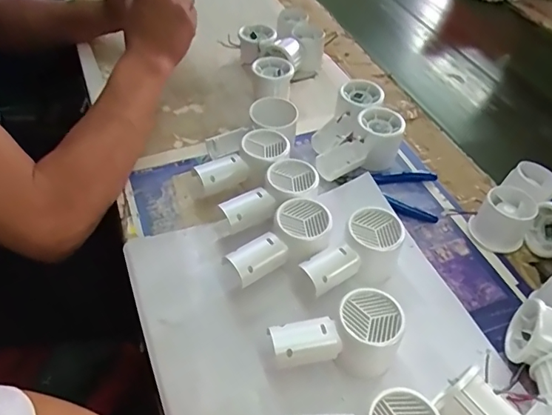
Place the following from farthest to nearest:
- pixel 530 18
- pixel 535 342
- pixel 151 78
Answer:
1. pixel 530 18
2. pixel 151 78
3. pixel 535 342

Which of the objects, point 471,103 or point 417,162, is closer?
point 417,162

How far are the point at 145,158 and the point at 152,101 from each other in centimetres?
9.3

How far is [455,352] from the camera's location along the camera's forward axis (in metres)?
0.43

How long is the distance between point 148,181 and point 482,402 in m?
0.40

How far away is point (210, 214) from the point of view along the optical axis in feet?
1.72

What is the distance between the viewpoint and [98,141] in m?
0.48

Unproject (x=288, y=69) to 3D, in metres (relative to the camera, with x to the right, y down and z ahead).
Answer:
(0.017, -0.192, 0.656)

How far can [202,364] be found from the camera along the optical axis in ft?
1.32

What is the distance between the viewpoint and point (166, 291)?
445 mm

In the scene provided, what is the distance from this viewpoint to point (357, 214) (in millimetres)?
467

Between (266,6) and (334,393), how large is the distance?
2.433ft

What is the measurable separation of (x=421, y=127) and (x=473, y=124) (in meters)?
0.11

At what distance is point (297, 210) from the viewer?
0.47 m

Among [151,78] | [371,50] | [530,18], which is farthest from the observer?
[371,50]

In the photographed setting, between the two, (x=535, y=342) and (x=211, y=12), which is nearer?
(x=535, y=342)

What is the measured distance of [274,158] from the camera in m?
0.52

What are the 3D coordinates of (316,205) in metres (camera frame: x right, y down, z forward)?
(0.040, -0.002, 0.471)

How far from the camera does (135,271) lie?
0.46 m

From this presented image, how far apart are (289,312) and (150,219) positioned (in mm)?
181

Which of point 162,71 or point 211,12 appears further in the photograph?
point 211,12

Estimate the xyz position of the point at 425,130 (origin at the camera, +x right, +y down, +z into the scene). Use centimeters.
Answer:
(21.0, -10.9, 66.3)

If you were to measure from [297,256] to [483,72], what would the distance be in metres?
0.53
